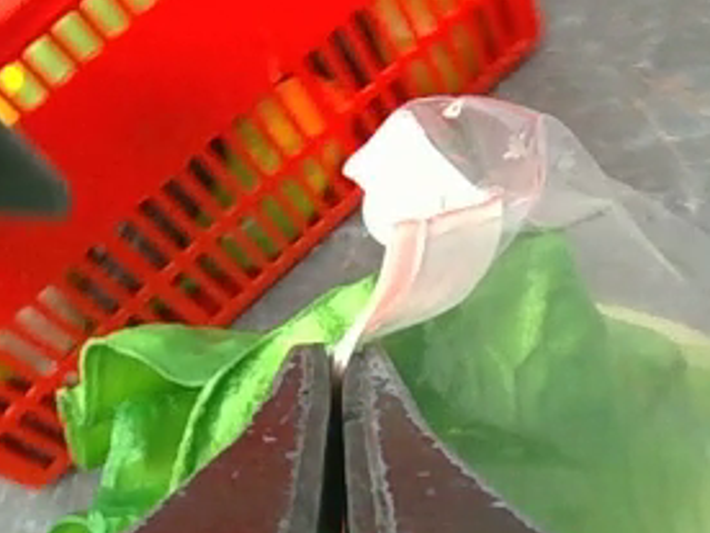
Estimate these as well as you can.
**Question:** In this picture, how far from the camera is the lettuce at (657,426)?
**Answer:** 157 millimetres

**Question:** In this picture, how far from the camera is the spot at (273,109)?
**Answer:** 537 millimetres

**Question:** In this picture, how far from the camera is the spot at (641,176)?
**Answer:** 535 millimetres

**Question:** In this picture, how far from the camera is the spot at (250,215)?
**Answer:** 566 millimetres

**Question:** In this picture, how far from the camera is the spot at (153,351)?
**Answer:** 171 millimetres

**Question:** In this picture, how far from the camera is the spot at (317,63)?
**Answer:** 547 millimetres

